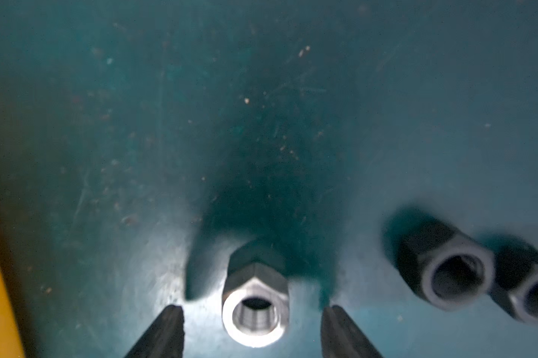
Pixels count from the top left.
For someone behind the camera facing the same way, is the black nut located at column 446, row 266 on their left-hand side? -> no
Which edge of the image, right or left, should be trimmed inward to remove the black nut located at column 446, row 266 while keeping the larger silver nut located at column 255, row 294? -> right
